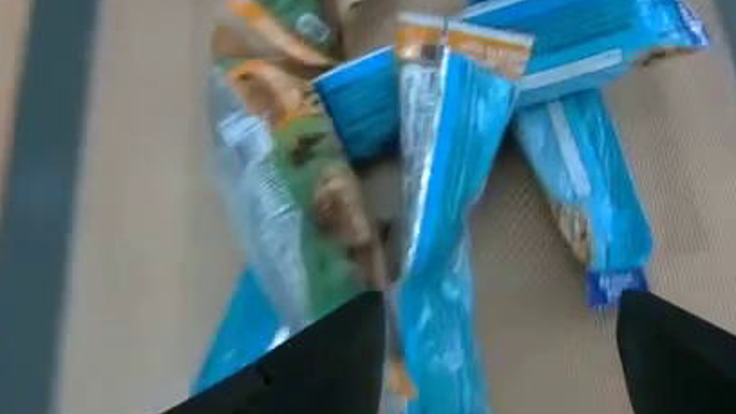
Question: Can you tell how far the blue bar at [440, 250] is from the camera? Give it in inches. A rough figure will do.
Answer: approximately 6 inches

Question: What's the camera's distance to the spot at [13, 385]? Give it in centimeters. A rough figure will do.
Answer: approximately 19 centimeters

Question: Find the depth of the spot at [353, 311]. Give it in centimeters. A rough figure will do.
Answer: approximately 9 centimeters

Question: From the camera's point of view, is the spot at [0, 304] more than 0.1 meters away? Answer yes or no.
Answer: yes

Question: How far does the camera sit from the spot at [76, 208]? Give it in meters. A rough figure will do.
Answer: approximately 0.21 meters

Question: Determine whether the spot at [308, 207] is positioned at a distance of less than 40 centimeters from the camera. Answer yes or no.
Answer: yes

